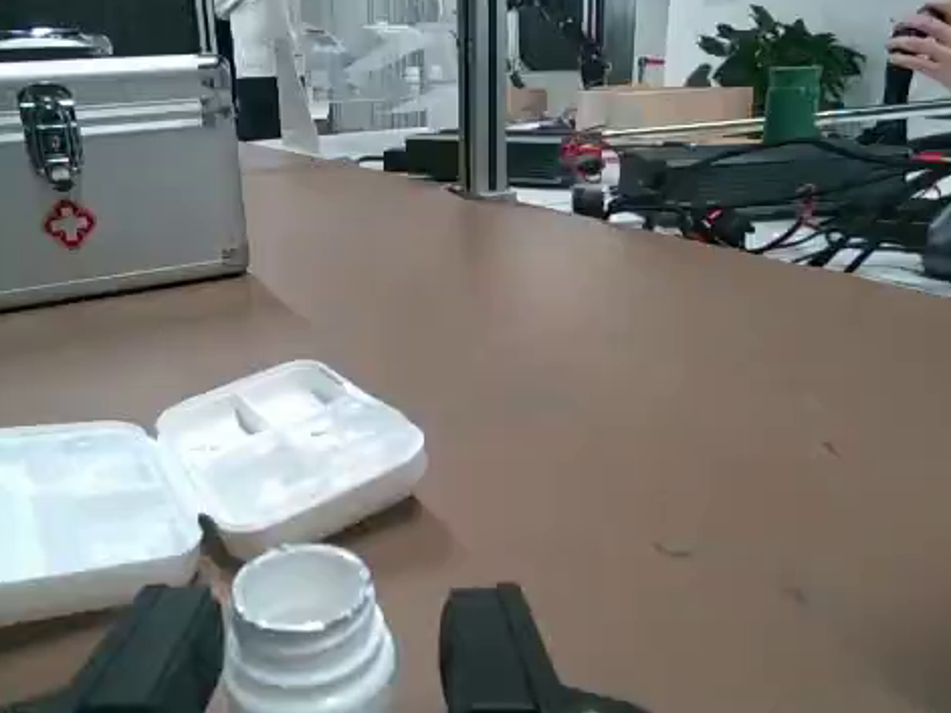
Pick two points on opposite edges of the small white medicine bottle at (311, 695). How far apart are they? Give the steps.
Actual size ≈ 2.9 cm
Endpoints: (230, 700), (391, 692)
Size in the image = sqrt((391 - 230)^2 + (700 - 692)^2) = 161 px
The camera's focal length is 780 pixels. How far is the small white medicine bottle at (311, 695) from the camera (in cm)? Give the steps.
Distance = focal length * actual size / size in the image = 780 * 2.9 / 161 = 14.0 cm
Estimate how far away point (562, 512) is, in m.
0.266
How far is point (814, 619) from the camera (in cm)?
20.9
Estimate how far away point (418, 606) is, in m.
0.222
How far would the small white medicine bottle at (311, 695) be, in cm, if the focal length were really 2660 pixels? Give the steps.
Distance = focal length * actual size / size in the image = 2660 * 2.9 / 161 = 47.9 cm
